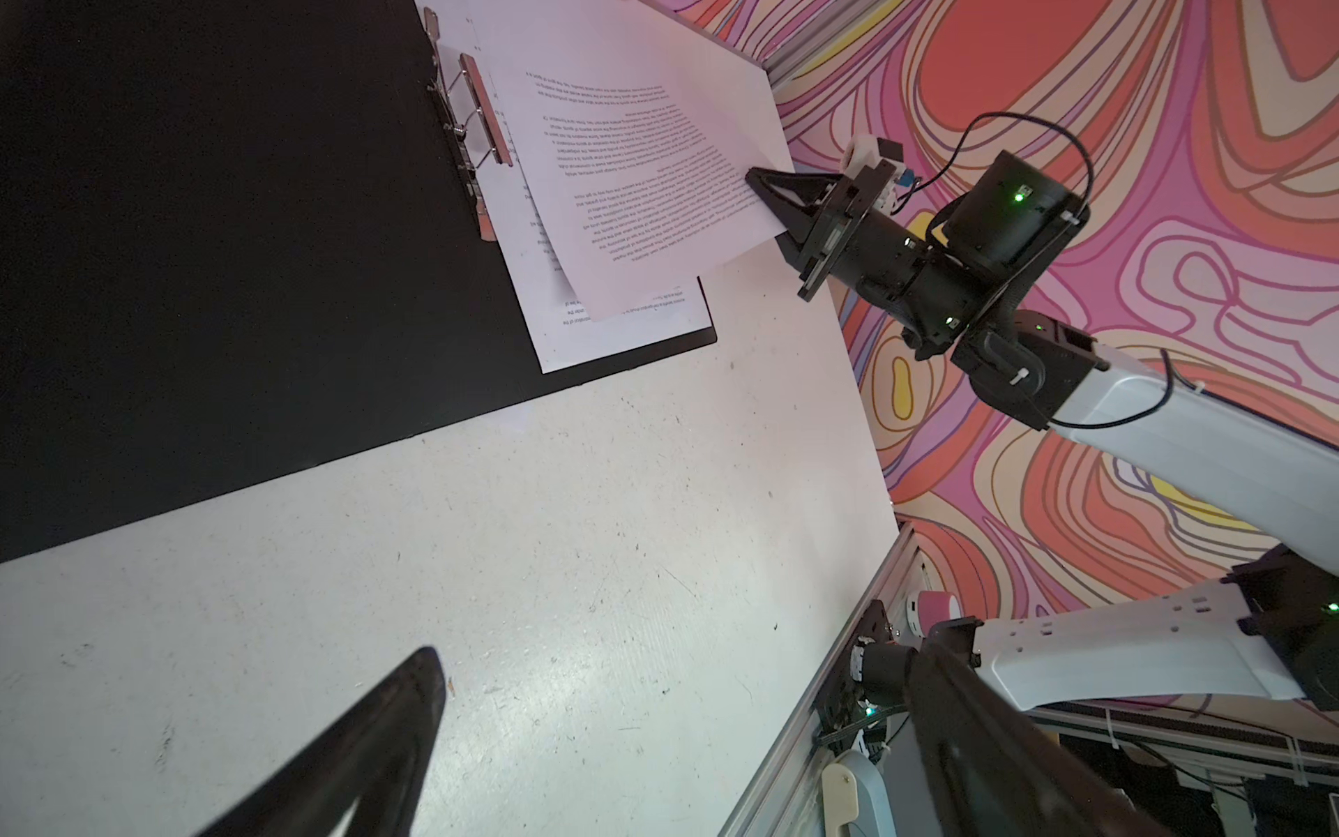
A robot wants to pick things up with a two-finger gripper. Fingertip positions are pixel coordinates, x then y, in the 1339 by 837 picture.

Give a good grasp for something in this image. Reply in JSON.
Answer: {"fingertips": [[456, 60], [494, 186]]}

